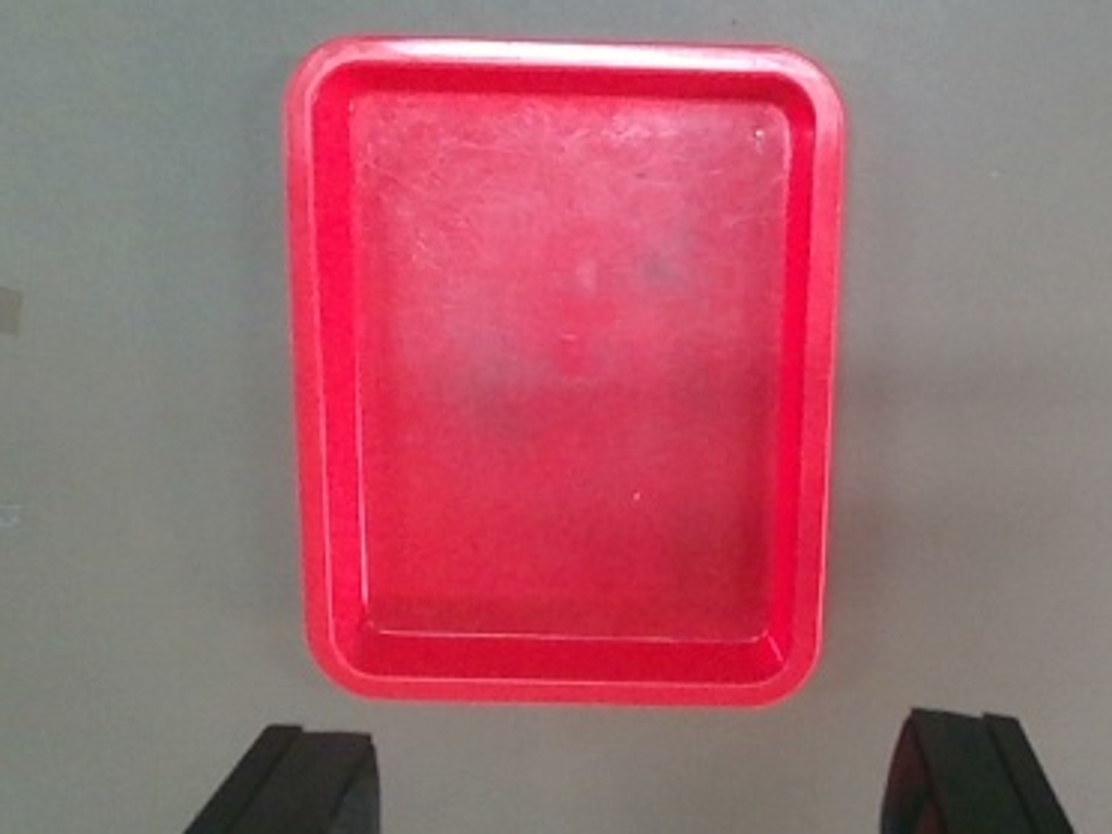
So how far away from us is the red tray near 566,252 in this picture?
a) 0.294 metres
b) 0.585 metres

b

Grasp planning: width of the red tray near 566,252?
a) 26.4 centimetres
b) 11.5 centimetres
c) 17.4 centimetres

a

